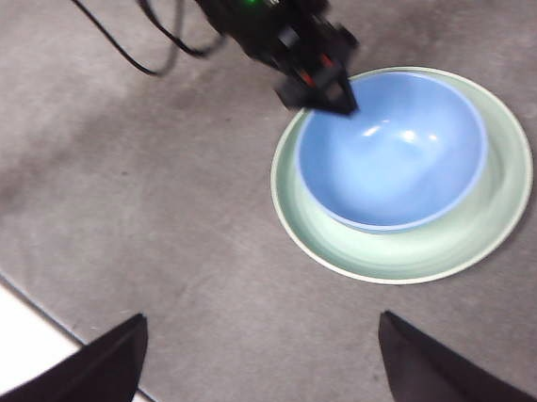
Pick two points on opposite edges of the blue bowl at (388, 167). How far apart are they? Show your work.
True size ≈ 13.4 cm
Edge pixels: (322, 207), (464, 96)
Apparent size = √((464 − 322)² + (207 − 96)²) = 180 px
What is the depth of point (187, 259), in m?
0.390
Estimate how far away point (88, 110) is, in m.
0.499
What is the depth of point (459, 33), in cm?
41.0
